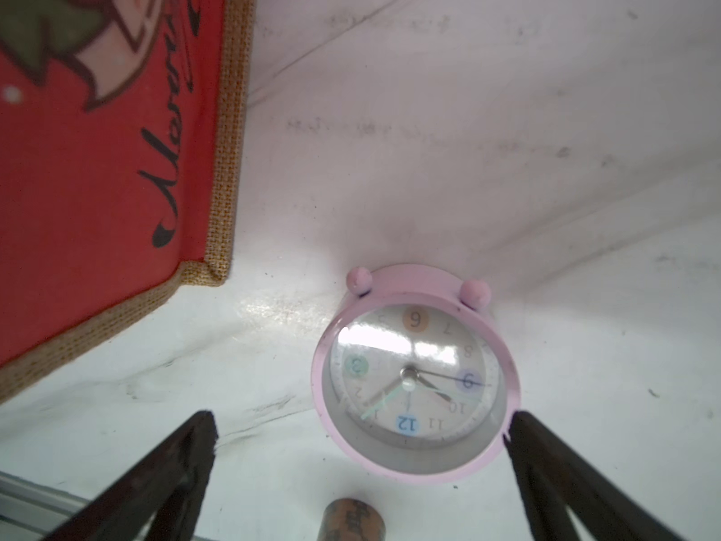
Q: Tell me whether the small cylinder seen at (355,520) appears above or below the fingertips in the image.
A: The small cylinder seen at (355,520) appears below the fingertips in the image.
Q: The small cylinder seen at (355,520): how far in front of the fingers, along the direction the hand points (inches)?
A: 1.2 in ahead.
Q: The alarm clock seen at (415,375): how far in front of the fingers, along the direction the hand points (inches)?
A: 1.4 in ahead.
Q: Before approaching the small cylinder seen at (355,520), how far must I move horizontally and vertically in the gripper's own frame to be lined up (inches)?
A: Shift 0.2 in left and 4.6 in down.
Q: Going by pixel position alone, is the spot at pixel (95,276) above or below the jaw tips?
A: The spot at pixel (95,276) appears above the jaw tips in the image.
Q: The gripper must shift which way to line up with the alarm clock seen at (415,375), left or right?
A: Right!
